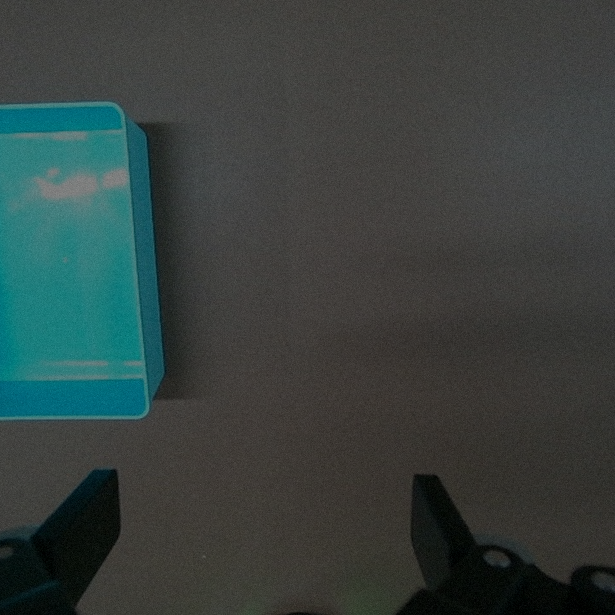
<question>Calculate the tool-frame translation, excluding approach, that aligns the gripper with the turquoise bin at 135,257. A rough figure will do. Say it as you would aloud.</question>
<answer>Left: one hundred fifty-five millimetres and up: eighty-nine millimetres</answer>
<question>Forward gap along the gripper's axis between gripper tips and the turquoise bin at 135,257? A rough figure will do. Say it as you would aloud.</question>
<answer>Three hundred fifty-three millimetres</answer>
